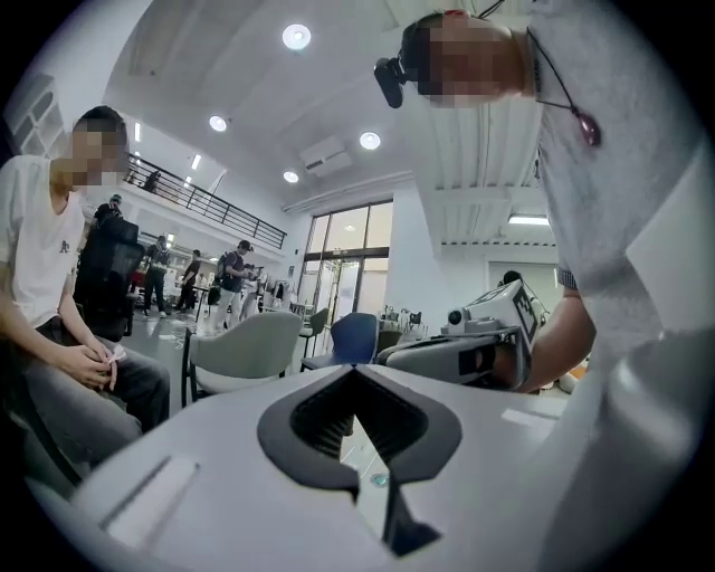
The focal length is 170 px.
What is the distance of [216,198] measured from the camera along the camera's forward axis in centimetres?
381.4

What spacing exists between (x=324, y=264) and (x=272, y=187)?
3571 millimetres

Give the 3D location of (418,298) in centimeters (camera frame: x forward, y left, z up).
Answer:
(362.3, -144.0, -32.4)

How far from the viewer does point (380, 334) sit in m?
1.620

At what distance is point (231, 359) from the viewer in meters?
0.470

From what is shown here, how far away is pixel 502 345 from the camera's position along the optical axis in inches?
4.76

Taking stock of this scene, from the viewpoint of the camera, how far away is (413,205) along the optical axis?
4.021 meters

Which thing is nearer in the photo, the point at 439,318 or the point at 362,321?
the point at 362,321

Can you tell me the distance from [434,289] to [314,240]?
4.337m

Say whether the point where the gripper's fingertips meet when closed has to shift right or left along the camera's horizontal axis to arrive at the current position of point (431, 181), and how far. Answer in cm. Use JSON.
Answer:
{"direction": "right", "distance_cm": 87.0}

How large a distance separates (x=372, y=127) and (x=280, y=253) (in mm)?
4858

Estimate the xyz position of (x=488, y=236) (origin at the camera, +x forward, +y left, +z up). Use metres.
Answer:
(2.717, -2.634, 0.943)

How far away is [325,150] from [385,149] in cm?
159.9

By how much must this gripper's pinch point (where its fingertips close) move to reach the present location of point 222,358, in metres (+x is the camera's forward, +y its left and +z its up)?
(0.348, 0.450, -0.196)

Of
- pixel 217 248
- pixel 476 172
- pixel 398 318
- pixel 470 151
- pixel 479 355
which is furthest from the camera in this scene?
pixel 217 248

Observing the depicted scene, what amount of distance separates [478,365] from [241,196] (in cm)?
652.5

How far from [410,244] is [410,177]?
6.201 feet

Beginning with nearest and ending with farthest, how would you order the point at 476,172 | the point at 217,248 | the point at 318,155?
the point at 476,172, the point at 318,155, the point at 217,248

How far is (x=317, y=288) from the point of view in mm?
5434

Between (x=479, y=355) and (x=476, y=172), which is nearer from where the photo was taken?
(x=479, y=355)

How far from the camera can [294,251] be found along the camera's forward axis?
5907 millimetres

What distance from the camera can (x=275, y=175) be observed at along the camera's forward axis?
5035mm

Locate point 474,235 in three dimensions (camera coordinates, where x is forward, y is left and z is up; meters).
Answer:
(2.816, -2.346, 0.963)

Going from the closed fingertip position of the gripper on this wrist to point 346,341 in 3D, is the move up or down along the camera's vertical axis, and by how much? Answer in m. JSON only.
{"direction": "down", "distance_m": 0.415}

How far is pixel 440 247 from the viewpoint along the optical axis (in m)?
3.310

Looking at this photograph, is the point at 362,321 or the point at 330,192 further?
the point at 330,192

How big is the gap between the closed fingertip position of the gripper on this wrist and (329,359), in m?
1.276
